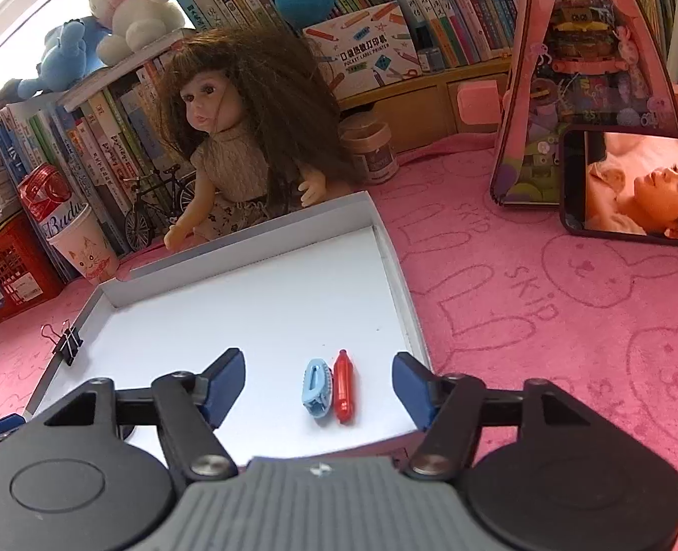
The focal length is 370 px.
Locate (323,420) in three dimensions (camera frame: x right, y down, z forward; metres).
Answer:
(-0.008, 0.078, 0.194)

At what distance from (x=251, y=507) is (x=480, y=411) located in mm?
55

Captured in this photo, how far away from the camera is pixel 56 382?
0.256 metres

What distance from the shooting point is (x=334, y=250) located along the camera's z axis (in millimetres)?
320

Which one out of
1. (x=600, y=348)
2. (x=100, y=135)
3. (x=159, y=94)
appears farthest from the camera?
(x=100, y=135)

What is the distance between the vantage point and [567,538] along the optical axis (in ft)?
0.117

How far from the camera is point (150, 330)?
30.9 cm

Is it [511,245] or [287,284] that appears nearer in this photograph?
[511,245]

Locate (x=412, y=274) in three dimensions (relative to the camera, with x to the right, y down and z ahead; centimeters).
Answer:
(5.3, 0.0, 27.0)

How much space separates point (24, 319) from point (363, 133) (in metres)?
0.596

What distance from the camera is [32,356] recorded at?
0.352 metres

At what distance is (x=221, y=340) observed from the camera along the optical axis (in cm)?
27.2

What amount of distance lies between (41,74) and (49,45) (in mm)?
57

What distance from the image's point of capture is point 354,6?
38.6 cm

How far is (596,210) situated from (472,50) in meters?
0.284

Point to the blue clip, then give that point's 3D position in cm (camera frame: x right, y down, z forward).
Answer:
(317, 388), at (-1.1, 6.0, 19.6)

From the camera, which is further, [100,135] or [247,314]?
[100,135]

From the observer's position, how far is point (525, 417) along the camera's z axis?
7.0cm
